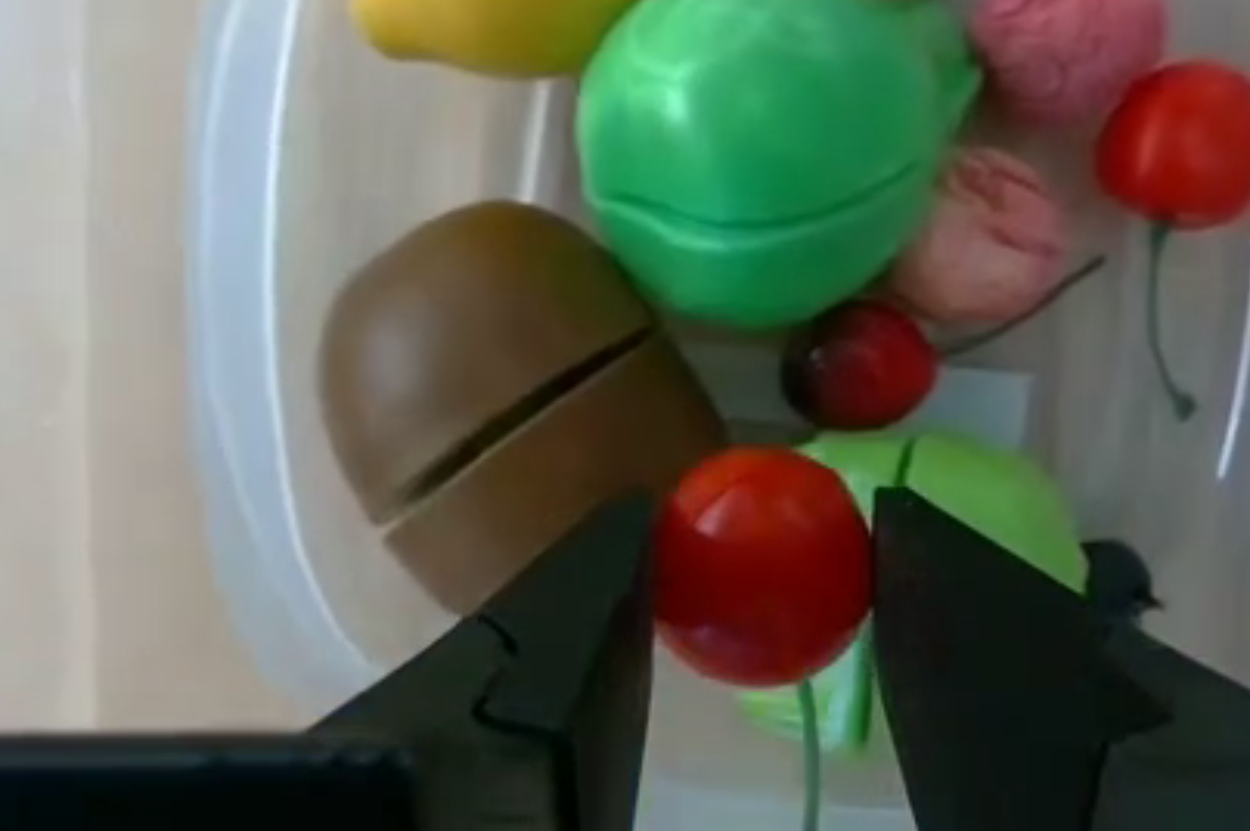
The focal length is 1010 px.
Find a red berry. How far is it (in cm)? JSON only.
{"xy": [860, 361], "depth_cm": 15.2}
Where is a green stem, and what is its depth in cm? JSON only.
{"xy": [1158, 231], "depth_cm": 15.7}
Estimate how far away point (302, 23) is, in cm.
17.3
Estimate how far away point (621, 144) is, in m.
0.14
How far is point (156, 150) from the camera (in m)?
0.18
